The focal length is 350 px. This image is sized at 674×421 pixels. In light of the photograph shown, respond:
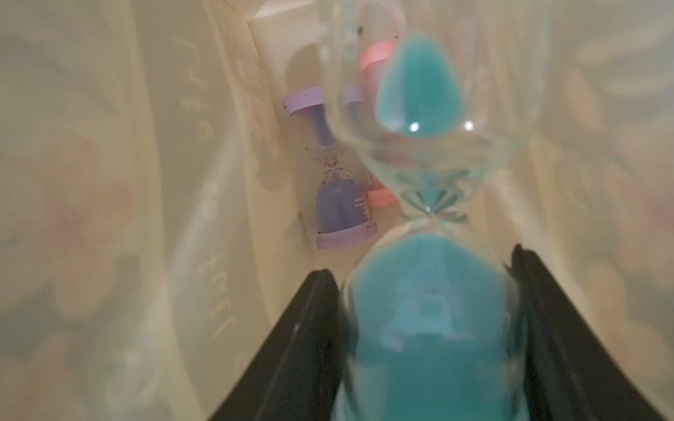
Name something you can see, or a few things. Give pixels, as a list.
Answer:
- held teal hourglass [422, 114]
- bagged pink hourglass [376, 65]
- bagged purple hourglass [335, 177]

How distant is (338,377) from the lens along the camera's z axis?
8.6 cm

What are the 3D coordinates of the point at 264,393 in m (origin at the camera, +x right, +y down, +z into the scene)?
(-0.011, 0.029, 0.065)

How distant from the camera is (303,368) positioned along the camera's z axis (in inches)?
2.83

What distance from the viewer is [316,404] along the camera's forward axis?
0.078m

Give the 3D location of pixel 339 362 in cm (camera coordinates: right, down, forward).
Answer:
(0.1, 3.3, 8.6)

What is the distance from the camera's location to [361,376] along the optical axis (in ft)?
0.249

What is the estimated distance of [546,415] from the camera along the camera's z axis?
2.56 inches

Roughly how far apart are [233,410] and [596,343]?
0.065 meters

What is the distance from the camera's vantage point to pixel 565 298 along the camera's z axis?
0.226 ft

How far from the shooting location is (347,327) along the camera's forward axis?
82 millimetres

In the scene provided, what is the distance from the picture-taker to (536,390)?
0.068 m
